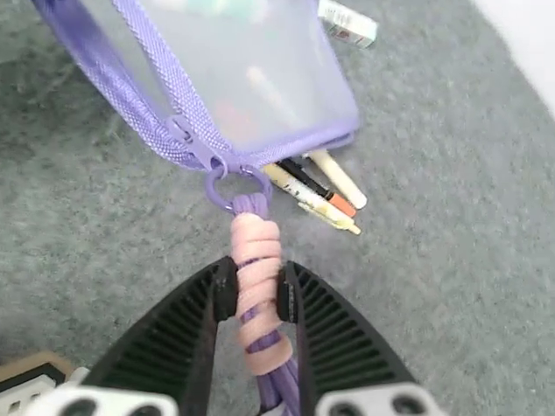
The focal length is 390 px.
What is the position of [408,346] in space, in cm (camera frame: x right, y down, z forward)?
(11.1, 11.8, 33.3)

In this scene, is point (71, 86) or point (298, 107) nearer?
point (71, 86)

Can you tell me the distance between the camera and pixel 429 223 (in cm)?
36.3

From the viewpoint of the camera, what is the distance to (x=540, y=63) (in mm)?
440

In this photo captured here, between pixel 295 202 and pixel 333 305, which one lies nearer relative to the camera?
pixel 333 305

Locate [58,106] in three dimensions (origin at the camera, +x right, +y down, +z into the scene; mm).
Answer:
(-135, -63, 248)

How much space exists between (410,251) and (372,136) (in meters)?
0.11

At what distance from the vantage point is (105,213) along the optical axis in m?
0.25

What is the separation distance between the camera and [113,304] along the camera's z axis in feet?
0.81

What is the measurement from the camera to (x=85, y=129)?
0.828 ft

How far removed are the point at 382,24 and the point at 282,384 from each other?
1.146 feet

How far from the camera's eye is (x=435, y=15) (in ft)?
1.32

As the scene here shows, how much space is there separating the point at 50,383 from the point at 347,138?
0.884ft

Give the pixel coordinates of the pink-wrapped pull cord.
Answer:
(253,247)

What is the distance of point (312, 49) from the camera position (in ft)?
1.09

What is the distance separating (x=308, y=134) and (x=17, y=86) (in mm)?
192

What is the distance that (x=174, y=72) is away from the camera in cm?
16.9
